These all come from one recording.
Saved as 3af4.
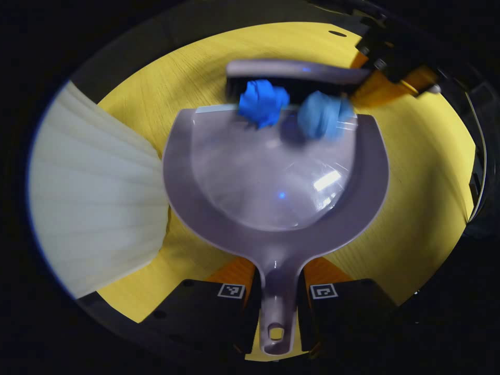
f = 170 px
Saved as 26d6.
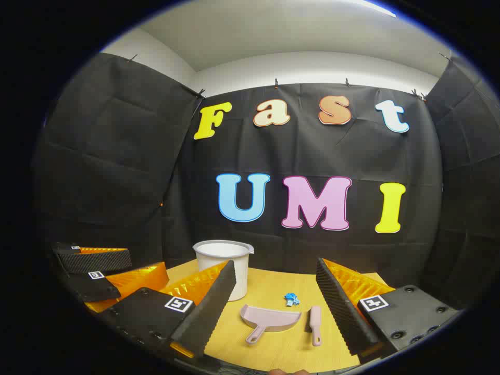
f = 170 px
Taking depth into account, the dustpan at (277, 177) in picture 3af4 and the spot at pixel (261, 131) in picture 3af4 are 2 in apart.
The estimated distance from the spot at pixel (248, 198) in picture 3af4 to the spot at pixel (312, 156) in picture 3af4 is 3 in.
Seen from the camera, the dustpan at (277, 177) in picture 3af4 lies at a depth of 6 in.
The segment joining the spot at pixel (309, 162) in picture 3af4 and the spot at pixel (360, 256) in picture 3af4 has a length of 6 in.
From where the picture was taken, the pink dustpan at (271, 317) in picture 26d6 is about 16 in away.
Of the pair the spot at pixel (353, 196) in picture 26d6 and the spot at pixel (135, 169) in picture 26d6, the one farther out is the spot at pixel (135, 169) in picture 26d6.
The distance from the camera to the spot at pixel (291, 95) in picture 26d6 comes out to 35 in.
